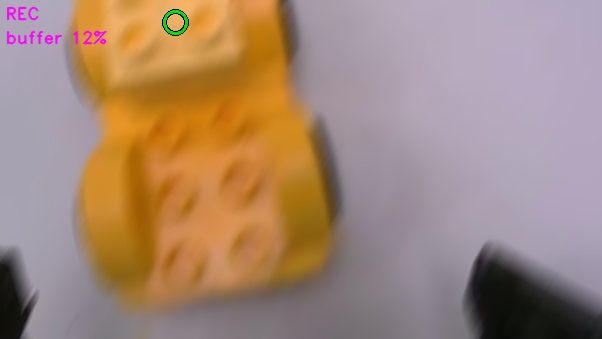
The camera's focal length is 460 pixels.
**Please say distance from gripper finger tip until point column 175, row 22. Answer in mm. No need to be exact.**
Point column 175, row 22 sits 60 millimeters from the gripper's fingertips.

